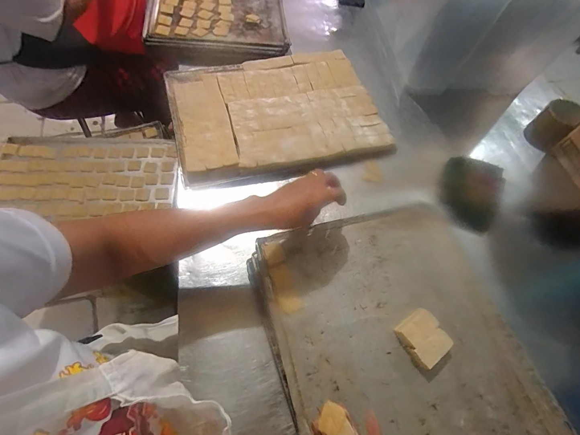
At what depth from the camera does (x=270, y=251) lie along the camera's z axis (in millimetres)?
485

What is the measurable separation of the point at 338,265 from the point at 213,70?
530 millimetres

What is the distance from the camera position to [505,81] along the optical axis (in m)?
0.710

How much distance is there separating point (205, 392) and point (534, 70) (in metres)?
0.929

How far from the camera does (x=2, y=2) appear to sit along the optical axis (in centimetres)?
67.8

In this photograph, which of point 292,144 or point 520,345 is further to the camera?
point 292,144

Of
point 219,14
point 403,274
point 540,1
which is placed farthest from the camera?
point 219,14

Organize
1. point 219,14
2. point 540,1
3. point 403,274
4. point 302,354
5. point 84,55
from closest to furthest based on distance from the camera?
point 302,354
point 403,274
point 540,1
point 219,14
point 84,55

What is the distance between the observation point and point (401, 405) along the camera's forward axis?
15.97 inches

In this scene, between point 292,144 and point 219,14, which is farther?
point 219,14

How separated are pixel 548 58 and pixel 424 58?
0.279 m

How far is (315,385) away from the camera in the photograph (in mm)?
404

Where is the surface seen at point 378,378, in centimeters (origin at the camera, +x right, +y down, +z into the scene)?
(12.4, 22.5, 41.8)

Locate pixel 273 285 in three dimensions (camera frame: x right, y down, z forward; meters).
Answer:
(-0.026, 0.106, 0.463)

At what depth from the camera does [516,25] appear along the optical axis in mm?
585

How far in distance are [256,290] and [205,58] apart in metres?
0.582

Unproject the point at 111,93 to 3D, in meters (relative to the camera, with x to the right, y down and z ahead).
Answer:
(-0.617, -0.430, 1.034)

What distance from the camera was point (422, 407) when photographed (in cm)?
40.6

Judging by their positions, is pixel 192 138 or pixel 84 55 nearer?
pixel 192 138

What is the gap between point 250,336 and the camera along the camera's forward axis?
450 mm

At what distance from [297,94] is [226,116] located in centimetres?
16.9

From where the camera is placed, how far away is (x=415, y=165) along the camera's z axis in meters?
0.641

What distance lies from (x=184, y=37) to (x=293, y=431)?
808 millimetres
